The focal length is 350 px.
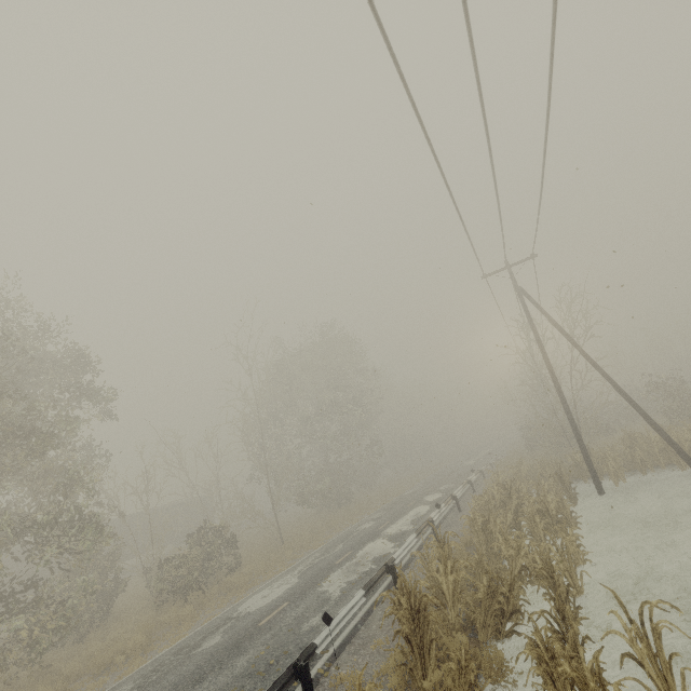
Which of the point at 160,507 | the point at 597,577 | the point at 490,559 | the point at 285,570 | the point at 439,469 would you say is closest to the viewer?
the point at 597,577

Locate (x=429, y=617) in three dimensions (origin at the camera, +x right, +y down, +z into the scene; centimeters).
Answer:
(157, 508, 646)

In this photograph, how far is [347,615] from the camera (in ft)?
29.8

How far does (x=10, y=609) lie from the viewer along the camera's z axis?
11734 mm

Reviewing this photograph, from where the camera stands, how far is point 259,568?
62.8 feet

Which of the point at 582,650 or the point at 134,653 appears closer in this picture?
the point at 582,650

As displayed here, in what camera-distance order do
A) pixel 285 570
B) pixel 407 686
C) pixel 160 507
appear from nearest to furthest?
pixel 407 686, pixel 285 570, pixel 160 507

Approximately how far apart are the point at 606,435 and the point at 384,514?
2064 centimetres

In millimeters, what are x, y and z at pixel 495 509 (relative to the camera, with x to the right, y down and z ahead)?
(6820, 7460, 15758)

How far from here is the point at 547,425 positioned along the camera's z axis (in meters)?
24.0

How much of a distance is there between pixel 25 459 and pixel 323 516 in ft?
81.8

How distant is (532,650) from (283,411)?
30556 millimetres

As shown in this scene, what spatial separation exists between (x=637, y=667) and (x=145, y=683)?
1214cm

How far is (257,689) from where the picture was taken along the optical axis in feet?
26.0

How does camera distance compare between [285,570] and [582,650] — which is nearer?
[582,650]

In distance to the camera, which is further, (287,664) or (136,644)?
(136,644)

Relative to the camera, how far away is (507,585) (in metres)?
8.09

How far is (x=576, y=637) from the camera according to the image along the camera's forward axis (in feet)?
19.7

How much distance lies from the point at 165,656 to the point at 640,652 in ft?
43.5

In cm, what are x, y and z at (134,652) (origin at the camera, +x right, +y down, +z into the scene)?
(-769, 1120, 1259)

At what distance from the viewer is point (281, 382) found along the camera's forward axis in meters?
33.0
